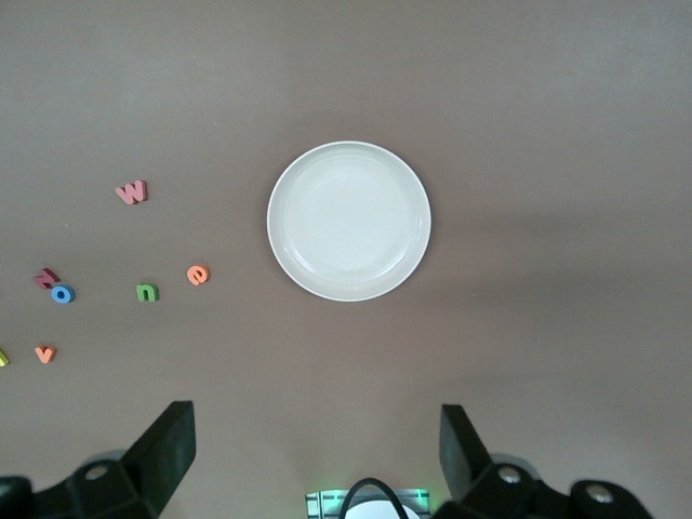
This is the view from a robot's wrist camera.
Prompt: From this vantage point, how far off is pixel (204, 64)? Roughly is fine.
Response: 19 in or so.

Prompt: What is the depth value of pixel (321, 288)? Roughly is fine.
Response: I'd estimate 21 in.

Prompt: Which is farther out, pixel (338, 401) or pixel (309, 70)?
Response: The more distant is pixel (338, 401).

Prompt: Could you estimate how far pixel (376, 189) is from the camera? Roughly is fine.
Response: 20 in or so.

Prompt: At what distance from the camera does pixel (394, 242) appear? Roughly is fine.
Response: Looks like 21 in.

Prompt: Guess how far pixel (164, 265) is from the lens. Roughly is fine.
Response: Somewhere near 22 in.

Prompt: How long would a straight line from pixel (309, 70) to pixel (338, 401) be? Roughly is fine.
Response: approx 18 in

